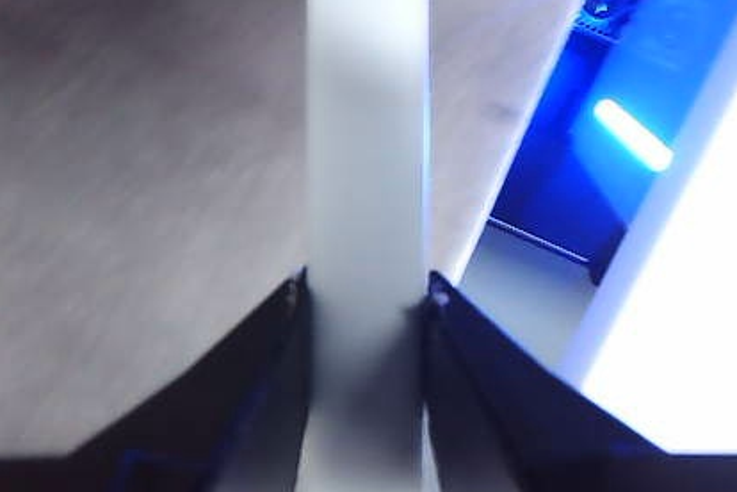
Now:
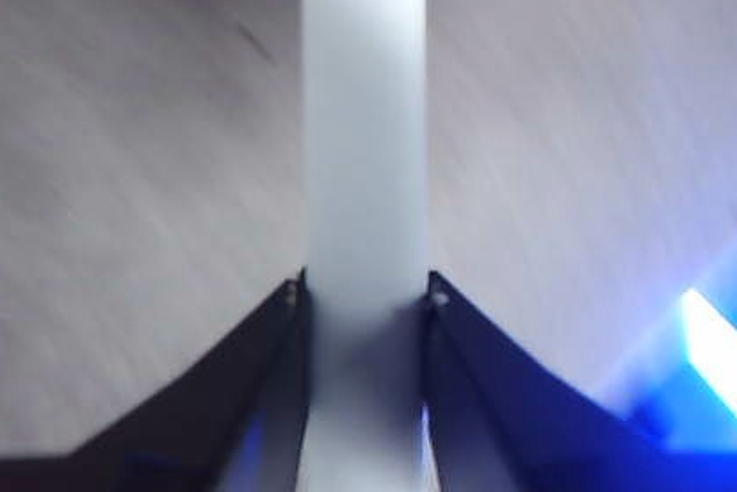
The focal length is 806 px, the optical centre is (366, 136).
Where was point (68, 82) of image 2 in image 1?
out of view
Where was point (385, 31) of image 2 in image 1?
moved
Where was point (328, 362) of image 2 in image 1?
moved
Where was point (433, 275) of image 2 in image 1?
on the gripper
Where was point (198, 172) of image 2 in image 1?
out of view
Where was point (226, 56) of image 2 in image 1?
out of view
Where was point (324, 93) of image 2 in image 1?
moved
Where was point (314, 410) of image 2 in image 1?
moved
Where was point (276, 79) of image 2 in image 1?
out of view
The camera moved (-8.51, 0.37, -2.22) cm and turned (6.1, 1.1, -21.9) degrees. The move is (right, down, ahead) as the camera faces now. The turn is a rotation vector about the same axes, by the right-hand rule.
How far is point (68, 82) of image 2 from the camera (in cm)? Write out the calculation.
Same point in image 1: out of view, so can't triangulate
Estimated depth ~ 25.2 cm
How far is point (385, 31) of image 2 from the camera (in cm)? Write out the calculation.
Same point in image 1: it moved, so can't triangulate
Estimated depth ~ 11.0 cm
